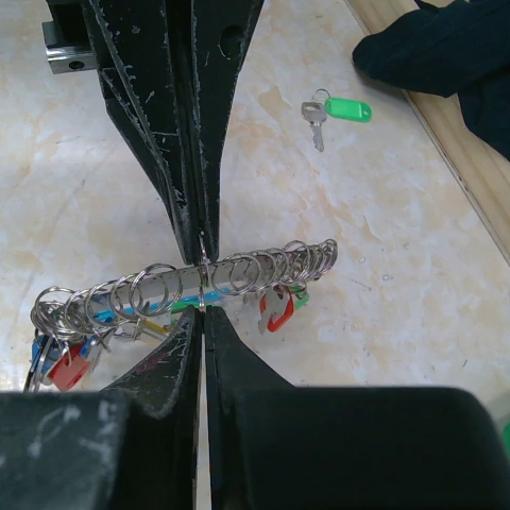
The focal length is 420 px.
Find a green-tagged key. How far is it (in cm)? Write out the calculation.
Location: (341, 108)
Edge pixels: (325, 106), (371, 113)
Span in the image = √((371 - 325)² + (113 - 106)²) = 47 px
Actual span ≈ 4.7 cm
Distance = focal length × actual span / span in the image = 420 × 4.7 / 47 = 42.0 cm
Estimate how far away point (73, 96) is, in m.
0.351
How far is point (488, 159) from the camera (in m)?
0.362
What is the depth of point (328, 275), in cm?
33.7
